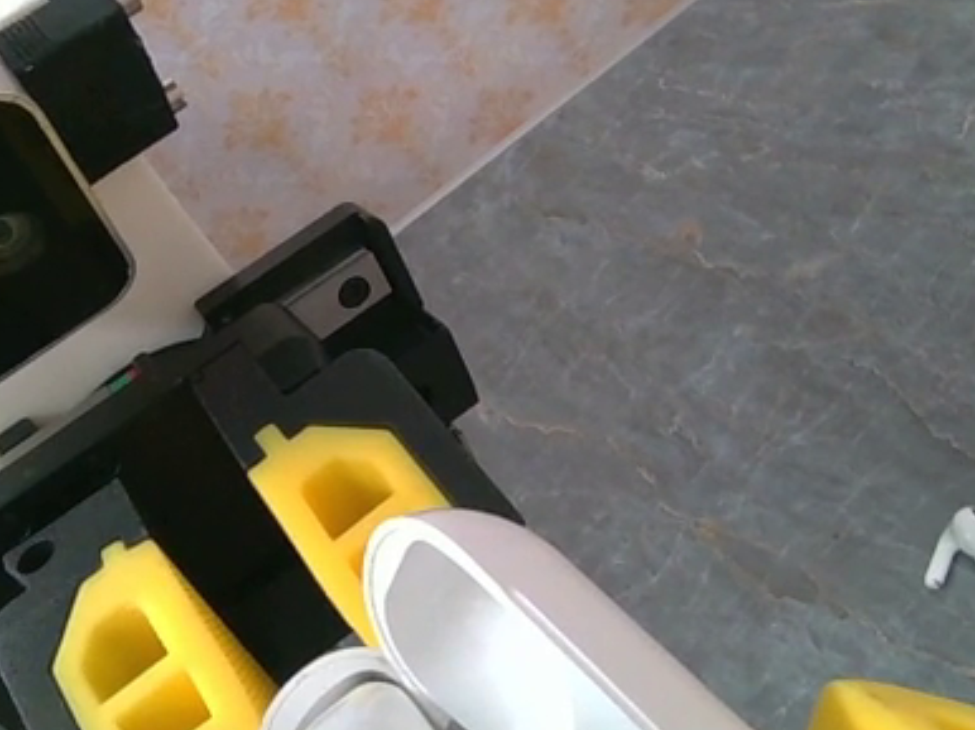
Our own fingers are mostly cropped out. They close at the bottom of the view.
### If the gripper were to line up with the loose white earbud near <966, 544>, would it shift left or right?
right

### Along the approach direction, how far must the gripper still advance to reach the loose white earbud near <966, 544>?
22.2 centimeters

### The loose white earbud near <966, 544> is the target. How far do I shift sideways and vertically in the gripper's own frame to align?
right: 21.5 centimeters and down: 14.5 centimeters

